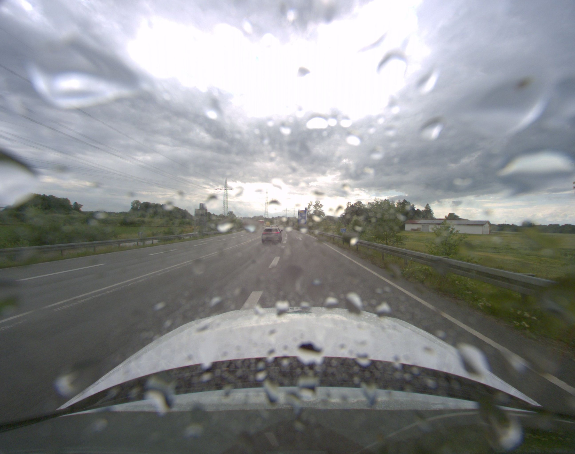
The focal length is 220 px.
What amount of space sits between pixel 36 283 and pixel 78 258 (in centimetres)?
709

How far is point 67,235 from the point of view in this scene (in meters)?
29.4

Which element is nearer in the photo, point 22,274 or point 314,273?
point 314,273

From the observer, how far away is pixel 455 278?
5291 millimetres

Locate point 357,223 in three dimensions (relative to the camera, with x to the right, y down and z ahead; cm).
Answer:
(1069, -32, 3468)

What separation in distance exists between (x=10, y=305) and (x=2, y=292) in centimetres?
178

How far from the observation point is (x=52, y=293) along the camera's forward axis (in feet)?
17.5

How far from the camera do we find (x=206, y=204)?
3625cm

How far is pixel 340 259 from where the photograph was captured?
9690mm

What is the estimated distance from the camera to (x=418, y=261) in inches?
245

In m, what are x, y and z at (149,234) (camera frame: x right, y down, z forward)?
(-35.17, 2.06, 53.22)

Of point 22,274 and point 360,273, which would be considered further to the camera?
point 22,274

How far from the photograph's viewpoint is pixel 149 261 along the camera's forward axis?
10425 millimetres

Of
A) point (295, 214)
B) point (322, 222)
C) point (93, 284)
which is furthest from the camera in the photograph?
point (295, 214)

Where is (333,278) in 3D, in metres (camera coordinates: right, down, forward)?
(1.23, 1.51, 6.27)

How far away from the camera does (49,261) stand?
10.9 m

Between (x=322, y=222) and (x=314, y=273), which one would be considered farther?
(x=322, y=222)

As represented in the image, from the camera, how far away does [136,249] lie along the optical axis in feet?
54.1

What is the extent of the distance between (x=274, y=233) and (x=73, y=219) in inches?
3952

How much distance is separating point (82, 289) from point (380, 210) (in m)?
25.5

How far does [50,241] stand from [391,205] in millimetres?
44680

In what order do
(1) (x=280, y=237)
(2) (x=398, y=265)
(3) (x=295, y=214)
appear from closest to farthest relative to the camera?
(2) (x=398, y=265), (1) (x=280, y=237), (3) (x=295, y=214)

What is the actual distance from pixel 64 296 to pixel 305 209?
67.0 meters
